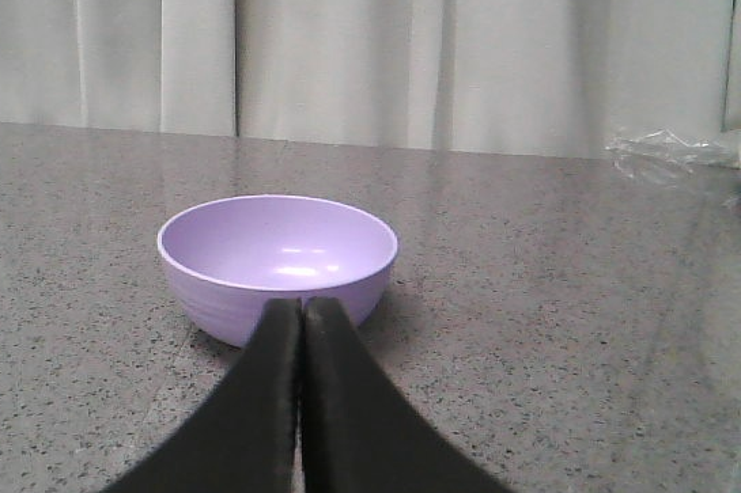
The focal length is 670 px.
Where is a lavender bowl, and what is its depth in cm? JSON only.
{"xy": [238, 251], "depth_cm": 42.2}
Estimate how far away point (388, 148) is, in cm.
78.8
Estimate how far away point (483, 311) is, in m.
0.418
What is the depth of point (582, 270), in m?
0.481
